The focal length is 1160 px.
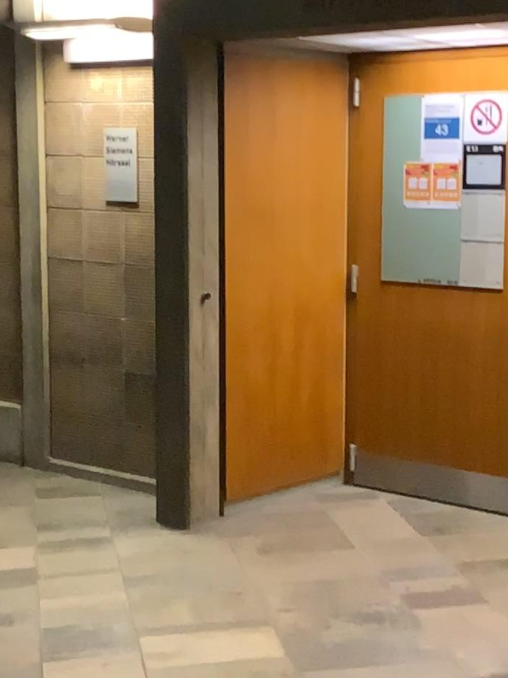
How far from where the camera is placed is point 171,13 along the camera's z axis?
15.8ft

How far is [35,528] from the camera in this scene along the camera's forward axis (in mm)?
4913

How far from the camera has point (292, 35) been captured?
4.42m

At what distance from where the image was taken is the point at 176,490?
5040 mm

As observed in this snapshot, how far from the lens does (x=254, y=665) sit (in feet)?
11.8

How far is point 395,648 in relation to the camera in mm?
3712

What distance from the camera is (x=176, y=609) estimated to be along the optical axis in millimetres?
4007
